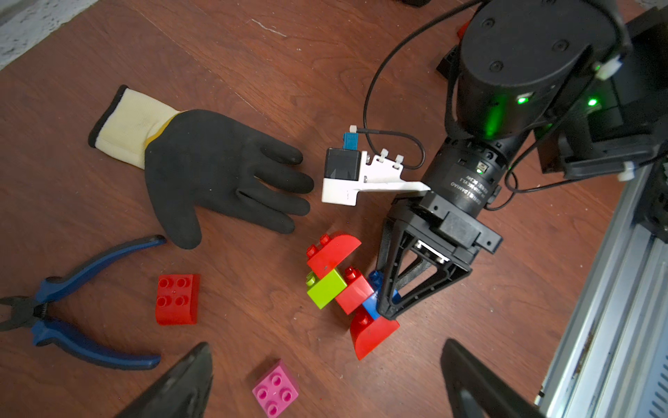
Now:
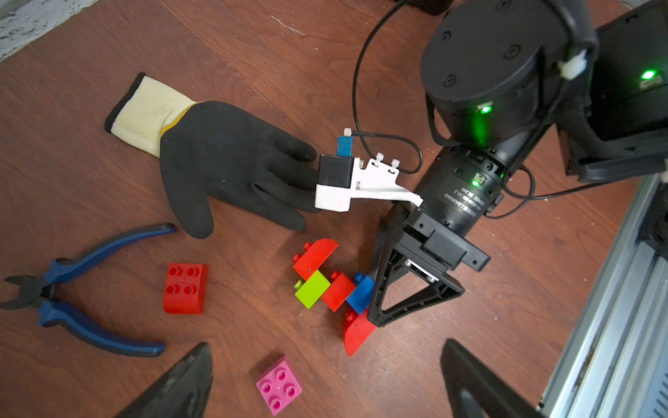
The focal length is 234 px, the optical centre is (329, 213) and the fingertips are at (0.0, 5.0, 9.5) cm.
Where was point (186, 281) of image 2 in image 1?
[178, 292]
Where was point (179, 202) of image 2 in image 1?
[166, 213]
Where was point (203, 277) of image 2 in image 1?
[194, 287]
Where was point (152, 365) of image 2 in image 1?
[148, 377]
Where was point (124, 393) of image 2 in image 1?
[120, 406]
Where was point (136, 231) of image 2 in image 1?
[125, 244]
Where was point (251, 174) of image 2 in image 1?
[236, 181]
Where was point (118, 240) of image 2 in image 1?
[108, 255]
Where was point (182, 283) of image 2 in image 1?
[174, 294]
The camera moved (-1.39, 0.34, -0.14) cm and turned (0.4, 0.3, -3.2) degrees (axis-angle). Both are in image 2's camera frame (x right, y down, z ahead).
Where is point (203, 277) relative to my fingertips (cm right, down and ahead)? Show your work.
Same point in image 1: (194, 287)
Lens distortion: small
With the camera's turn undone = (194, 287) rotated by (-0.4, -0.3, 3.2) degrees = (188, 281)
Shift in x = 188 − 203 = -15 px
Pixels from centre = 188 − 329 = -141 px
Depth = (focal length × move right − pixels from centre × move ahead) / shift = (234 × (-1.39) − (-141) × (-0.14)) / (-15) = (-325.26 − 19.74) / (-15) = -345 / (-15) = 23.0 cm
Right of the camera ≈ -12.4 cm
Down from the camera ≈ 5.9 cm
Offset = (right, down, depth) − fingertips = (-12.4, 5.9, 23.0) − (0.0, 5.0, 9.5) = (-12.4, 0.9, 13.5) cm
Between the fingers? no
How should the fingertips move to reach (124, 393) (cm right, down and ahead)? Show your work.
Same point in image 1: (120, 406)
Lens distortion: small, but non-square pixels can throw off triangulation
Estimated depth ≈ 22.8 cm
Right of the camera ≈ -20.1 cm
Down from the camera ≈ 16.5 cm
Offset = (right, down, depth) − fingertips = (-20.1, 16.5, 22.8) − (0.0, 5.0, 9.5) = (-20.1, 11.5, 13.3) cm
Between the fingers? no
